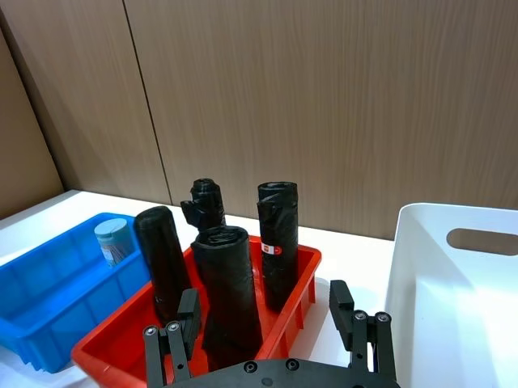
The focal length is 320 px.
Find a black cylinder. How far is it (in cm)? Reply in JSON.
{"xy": [155, 229], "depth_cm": 31.8}
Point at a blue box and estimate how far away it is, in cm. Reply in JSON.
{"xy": [60, 288], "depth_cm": 48.5}
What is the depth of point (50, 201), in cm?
82.4
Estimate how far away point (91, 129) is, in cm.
74.7
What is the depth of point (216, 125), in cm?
58.8
